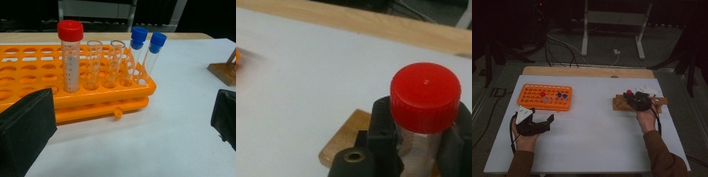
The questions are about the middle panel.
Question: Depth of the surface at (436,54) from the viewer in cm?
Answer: approximately 31cm

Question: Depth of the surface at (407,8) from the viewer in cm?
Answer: approximately 172cm

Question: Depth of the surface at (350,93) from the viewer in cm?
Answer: approximately 28cm

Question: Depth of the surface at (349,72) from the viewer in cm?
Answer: approximately 30cm

